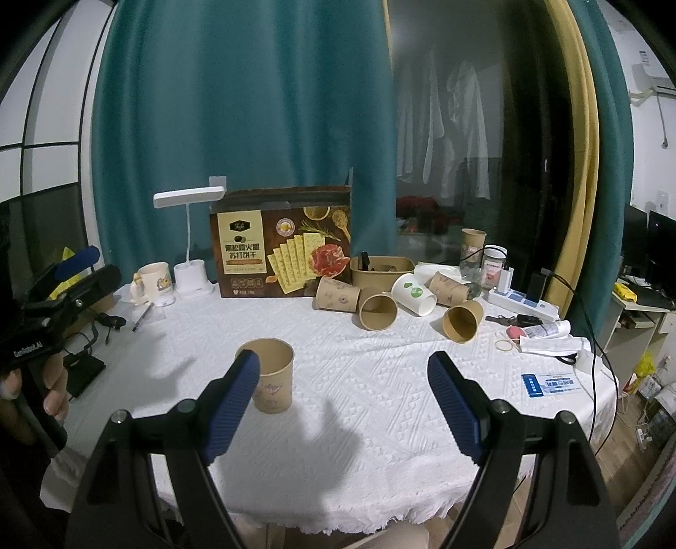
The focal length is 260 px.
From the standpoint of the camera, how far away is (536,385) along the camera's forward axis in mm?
306

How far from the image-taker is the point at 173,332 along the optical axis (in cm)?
45.4

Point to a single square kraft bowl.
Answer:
(381, 270)

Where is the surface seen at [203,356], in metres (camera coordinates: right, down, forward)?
(-0.248, 0.131, 0.402)

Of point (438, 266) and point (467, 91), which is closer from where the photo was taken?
point (438, 266)

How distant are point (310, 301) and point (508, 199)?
1.095 meters

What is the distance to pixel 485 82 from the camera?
95.3 cm

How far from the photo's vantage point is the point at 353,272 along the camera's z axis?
0.634 metres

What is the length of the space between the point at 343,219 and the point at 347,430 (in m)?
0.426

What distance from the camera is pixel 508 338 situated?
0.430 meters

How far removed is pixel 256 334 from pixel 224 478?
0.978ft

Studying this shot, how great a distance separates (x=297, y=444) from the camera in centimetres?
26.3

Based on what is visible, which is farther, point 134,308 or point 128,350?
point 134,308

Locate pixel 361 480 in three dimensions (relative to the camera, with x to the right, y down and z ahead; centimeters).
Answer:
(2.1, 21.3, 21.8)

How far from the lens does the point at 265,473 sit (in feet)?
0.724

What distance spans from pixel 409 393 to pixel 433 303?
0.240 metres

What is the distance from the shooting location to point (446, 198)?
1.276 metres

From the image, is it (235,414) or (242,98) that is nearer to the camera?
(235,414)
